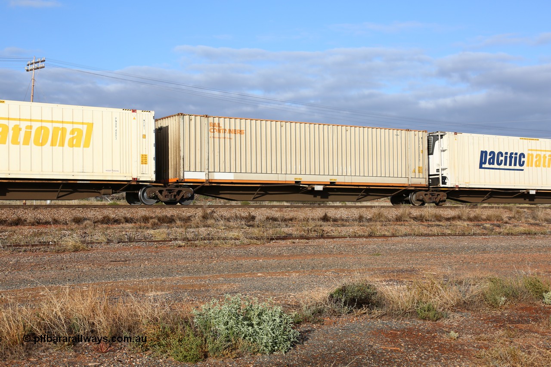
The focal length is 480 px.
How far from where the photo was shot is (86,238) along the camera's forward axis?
11984 millimetres

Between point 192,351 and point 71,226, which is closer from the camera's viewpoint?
point 192,351

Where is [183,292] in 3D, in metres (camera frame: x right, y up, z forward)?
(-1.24, -1.46, 6.36)

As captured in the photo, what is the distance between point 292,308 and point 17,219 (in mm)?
12090

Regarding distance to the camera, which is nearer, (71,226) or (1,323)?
(1,323)

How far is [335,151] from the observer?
19969 mm

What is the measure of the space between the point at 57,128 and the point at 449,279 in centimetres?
1362

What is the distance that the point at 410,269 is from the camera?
8.55 m

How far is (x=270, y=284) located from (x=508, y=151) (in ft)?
66.1

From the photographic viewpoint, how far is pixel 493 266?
8.95 metres

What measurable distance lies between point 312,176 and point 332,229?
469 centimetres

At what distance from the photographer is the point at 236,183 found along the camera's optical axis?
1845cm

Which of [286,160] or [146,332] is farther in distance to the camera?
[286,160]

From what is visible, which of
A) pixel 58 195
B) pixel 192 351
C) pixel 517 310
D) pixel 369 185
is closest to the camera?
pixel 192 351

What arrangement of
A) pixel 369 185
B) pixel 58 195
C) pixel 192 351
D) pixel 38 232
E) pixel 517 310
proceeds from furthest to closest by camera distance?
pixel 369 185, pixel 58 195, pixel 38 232, pixel 517 310, pixel 192 351

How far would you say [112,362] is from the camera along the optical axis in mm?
3953

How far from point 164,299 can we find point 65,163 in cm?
1178

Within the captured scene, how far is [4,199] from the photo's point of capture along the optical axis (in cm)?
1598

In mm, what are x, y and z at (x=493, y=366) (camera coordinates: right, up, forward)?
(1783, -1499, 3896)

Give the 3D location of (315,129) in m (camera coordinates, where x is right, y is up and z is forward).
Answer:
(1.65, 2.23, 19.73)

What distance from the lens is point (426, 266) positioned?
29.6 feet

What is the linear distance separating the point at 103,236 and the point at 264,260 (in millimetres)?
4724

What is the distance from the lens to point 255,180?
18.6m
